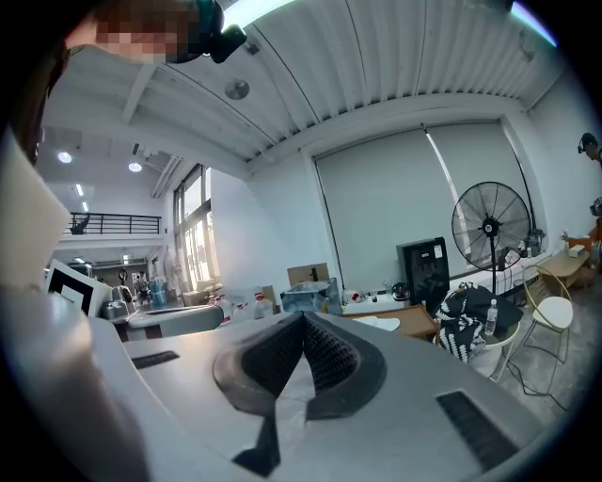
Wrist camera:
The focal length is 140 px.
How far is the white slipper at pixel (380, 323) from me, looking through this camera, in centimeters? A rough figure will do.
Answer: Somewhere near 75 cm.
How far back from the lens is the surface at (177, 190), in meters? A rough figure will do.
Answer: 4.62 m or so.
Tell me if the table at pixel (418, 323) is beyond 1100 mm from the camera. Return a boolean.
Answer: false
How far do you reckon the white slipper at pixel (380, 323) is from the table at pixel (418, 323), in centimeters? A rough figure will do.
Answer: roughly 23 cm
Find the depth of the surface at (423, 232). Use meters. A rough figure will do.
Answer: 1.50 m or so.
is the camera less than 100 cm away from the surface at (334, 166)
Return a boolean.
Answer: false
